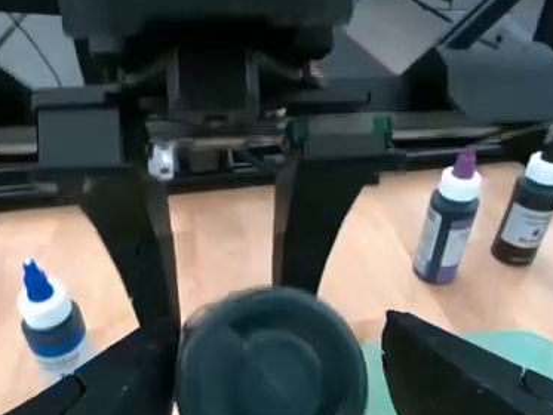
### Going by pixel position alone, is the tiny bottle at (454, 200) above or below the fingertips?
above

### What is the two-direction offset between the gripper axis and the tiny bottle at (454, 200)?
right by 160 mm and down by 41 mm

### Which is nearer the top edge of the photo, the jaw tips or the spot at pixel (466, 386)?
the jaw tips

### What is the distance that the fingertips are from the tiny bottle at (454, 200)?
309 mm

